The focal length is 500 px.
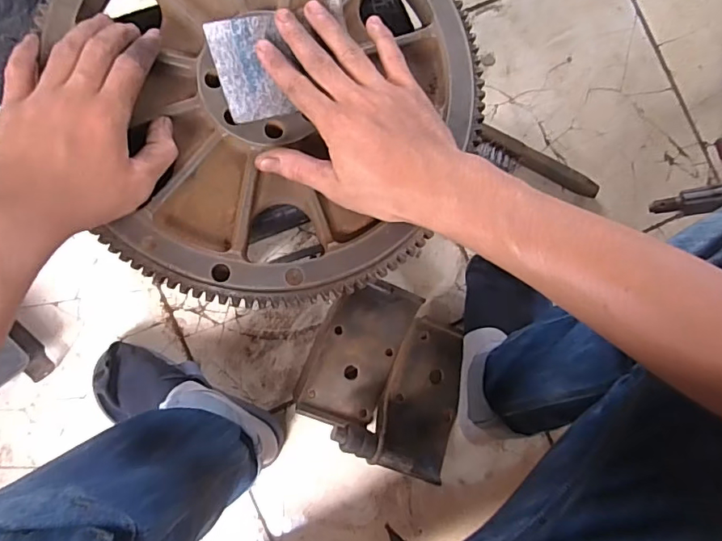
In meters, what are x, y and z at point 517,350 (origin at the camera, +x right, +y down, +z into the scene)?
(0.163, 0.083, 0.516)

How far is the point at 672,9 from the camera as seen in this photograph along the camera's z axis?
739mm

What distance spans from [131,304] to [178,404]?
0.204m

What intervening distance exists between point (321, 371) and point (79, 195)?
41.8cm

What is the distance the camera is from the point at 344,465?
678mm

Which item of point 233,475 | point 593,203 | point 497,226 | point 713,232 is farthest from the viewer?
point 593,203

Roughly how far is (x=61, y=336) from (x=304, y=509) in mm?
394

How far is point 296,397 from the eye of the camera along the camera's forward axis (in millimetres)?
659

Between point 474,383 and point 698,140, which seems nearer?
point 474,383

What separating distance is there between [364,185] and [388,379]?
40.6 centimetres

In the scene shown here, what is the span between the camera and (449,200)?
0.986 feet

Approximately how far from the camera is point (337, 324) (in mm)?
658

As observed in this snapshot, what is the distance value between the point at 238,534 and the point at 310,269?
48.0 cm

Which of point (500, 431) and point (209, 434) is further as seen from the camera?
point (500, 431)

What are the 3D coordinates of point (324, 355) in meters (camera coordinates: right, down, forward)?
(-0.048, 0.113, 0.656)

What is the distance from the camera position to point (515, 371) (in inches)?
20.27

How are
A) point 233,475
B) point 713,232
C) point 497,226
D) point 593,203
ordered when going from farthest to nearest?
point 593,203 > point 233,475 > point 713,232 > point 497,226

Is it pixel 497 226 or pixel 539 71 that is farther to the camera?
pixel 539 71

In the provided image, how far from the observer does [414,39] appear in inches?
14.92

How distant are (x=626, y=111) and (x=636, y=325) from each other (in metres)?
0.594

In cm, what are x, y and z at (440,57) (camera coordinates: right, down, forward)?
(6.0, -16.1, 37.4)

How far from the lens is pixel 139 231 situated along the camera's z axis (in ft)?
1.091

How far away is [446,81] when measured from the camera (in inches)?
14.61
